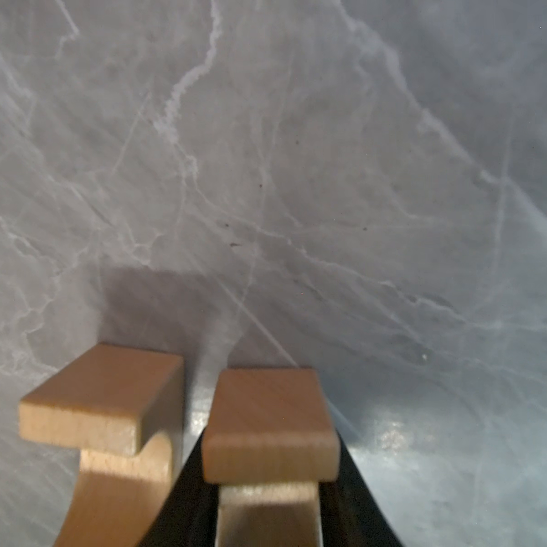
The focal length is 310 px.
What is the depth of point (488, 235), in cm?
8.4
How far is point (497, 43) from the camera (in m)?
0.08
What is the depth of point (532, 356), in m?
0.09
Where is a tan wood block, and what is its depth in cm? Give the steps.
Position in the image: (271, 439)
Endpoints: (206, 427), (332, 424)
Span in the image = √((332 − 206)² + (427 − 424)²) = 126 px
Physical span ≈ 2.9 cm
Depth = focal length × physical span / span in the image = 310 × 2.9 / 126 = 7.1 cm
